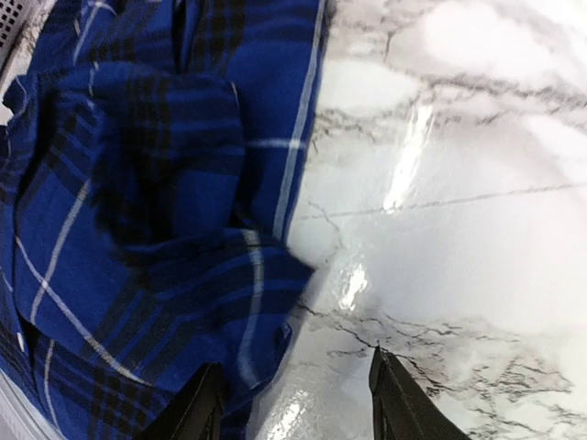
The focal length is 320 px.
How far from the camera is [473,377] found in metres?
0.10

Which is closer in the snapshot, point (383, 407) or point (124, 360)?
point (383, 407)

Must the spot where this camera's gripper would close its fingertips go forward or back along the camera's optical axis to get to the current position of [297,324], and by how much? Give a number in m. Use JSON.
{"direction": "forward", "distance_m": 0.028}

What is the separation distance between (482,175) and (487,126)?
0.067ft

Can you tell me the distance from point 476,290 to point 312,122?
9.3cm

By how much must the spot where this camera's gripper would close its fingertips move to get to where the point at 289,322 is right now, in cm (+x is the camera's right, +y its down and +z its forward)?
(0.0, -1.0, 2.9)

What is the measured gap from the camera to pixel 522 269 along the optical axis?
0.10 metres

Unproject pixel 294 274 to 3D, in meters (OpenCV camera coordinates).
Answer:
(0.003, 0.021, 0.116)

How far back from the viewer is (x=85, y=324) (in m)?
0.11

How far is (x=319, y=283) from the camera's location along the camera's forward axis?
0.12 metres

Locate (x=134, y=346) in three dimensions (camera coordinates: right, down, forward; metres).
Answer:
(-0.057, 0.048, 0.103)

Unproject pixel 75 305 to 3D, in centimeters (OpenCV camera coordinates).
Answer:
(-8.7, 3.6, 10.7)

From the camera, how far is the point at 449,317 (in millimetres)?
104

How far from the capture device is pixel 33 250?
115 millimetres

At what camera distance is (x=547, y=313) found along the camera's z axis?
0.296 ft

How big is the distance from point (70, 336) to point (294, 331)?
3.84 inches

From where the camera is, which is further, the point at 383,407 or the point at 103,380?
the point at 103,380

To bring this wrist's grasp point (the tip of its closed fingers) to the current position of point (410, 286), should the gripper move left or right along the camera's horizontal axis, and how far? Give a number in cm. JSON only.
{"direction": "right", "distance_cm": 4.5}

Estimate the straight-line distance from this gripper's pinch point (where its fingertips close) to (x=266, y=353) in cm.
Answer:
1.5

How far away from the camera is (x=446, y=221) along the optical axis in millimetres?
107

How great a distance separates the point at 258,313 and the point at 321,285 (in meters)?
0.03

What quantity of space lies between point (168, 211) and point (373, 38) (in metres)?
0.11

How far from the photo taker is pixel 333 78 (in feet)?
0.41

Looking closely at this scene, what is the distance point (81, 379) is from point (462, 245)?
185mm
